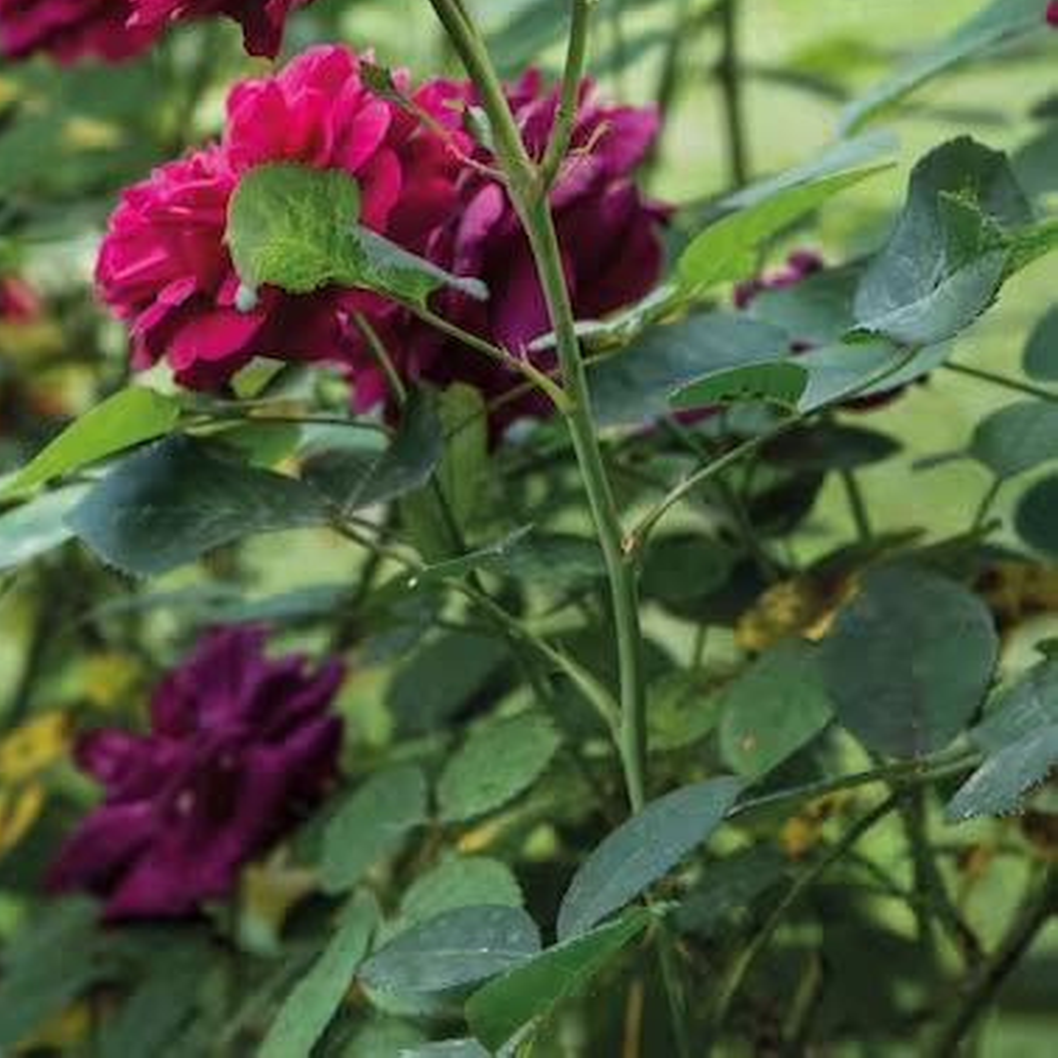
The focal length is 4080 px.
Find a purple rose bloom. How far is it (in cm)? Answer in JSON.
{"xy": [508, 258], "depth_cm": 74.0}
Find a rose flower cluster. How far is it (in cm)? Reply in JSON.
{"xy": [393, 205], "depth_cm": 71.7}
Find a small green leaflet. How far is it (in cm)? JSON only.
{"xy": [320, 239], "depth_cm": 67.1}
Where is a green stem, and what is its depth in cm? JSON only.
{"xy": [569, 373], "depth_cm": 67.0}
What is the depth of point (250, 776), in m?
0.880
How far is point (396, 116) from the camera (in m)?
0.719
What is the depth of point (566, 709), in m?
0.811
